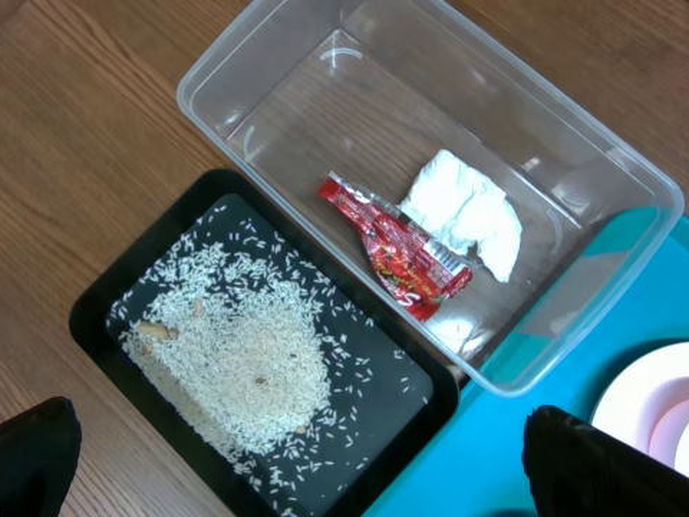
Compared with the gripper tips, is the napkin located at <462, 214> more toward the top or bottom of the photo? top
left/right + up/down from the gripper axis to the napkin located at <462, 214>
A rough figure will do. 0.12 m right, then 0.06 m down
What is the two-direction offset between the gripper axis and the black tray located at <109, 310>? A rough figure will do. 0.17 m left, then 0.15 m down
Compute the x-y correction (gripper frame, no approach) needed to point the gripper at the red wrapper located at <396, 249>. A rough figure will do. 0.07 m right, then 0.08 m down
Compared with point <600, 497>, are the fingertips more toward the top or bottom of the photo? top
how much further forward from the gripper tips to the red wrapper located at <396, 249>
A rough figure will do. about 0.26 m
